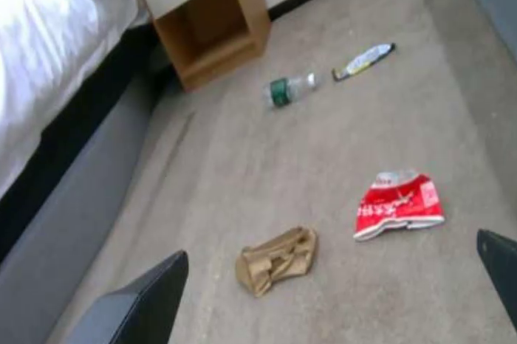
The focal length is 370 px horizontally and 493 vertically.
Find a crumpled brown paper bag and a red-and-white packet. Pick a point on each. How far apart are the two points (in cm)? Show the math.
Crumpled brown paper bag: at (276, 260), depth ~ 72.8 cm
Red-and-white packet: at (397, 204), depth ~ 69.4 cm
Gap across the image ~ 24.6 cm
Depth gap = 72.8 - 69.4 = 3.4 cm
Straight-line distance = sqrt(gap across the image**2 + depth gap**2) = sqrt(24.6**2 + 3.4**2) = 24.8 cm
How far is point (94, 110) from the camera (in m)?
1.258
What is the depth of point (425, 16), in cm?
116.3
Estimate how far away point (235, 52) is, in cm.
159.4
